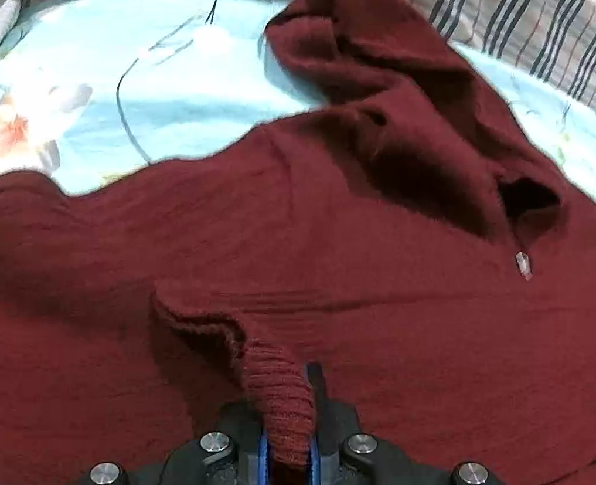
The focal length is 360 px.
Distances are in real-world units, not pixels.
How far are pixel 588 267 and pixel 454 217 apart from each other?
149 mm

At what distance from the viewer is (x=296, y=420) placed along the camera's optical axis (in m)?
0.082

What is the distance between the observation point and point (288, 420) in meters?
0.082

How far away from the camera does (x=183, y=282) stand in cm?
13.5

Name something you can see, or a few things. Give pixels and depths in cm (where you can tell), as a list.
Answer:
- hood (370, 61)
- light blue flowered bedsheet (72, 61): 21.7 cm
- ribbed cuff (277, 389): 9.0 cm

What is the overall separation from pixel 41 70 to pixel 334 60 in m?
0.223

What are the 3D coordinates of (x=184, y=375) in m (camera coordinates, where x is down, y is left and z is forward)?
(0.046, 0.040, 0.116)

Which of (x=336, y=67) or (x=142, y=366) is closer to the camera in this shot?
(x=142, y=366)

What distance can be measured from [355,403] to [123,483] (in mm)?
86

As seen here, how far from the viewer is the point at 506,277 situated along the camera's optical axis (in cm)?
19.3

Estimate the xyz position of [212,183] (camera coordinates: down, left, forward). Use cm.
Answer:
(-3.0, 4.2, 17.4)

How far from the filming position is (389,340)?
14.0cm

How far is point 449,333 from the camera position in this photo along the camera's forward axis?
0.489ft

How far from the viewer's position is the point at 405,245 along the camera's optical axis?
0.594 feet

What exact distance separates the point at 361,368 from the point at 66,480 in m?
0.117

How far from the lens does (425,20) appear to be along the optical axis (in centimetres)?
28.7

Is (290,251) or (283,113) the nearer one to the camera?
(290,251)

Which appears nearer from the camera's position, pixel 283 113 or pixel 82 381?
pixel 82 381
